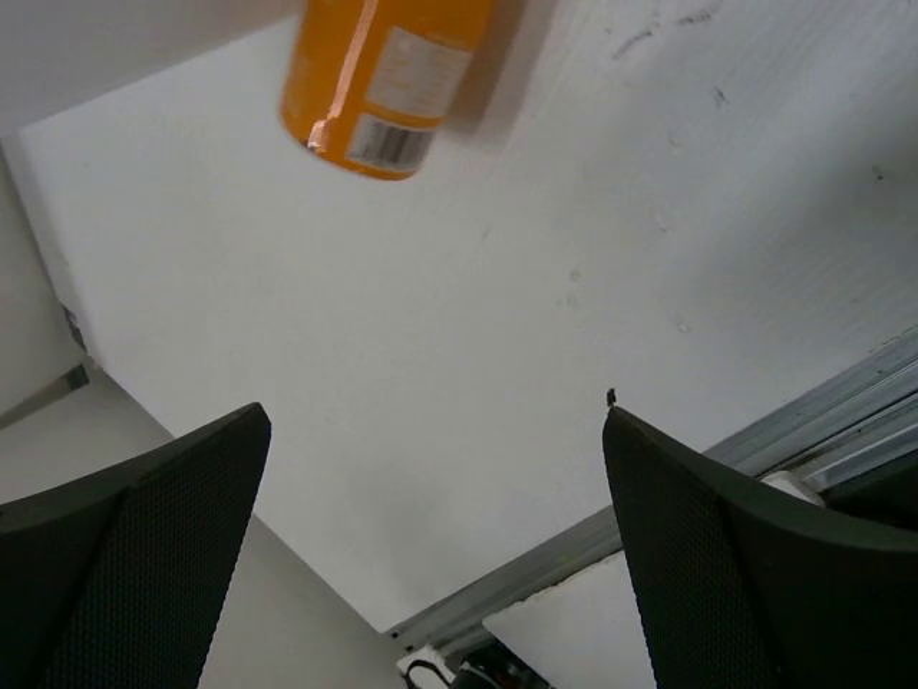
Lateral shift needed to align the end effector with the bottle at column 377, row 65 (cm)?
2.2 to the left

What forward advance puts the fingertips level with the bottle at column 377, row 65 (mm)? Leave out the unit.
111

